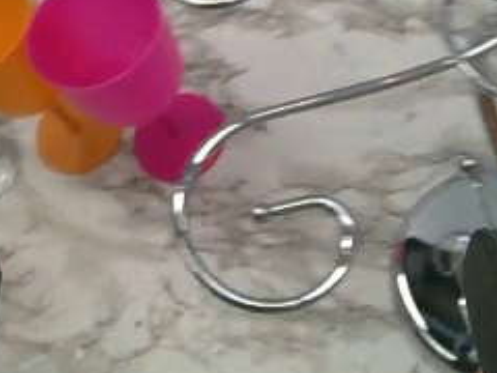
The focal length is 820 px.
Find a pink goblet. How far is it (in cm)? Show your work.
Pixel: (100, 34)
Edges: (89, 113), (169, 26)
Span in pixels = sqrt((169 - 89)^2 + (113 - 26)^2) = 118 px
Physical span: about 7.3 cm
Distance from the camera = focal length * physical span / span in pixels = 820 * 7.3 / 118 = 50.7 cm
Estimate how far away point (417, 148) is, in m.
0.58
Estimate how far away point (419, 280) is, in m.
0.53
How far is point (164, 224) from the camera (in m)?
0.60
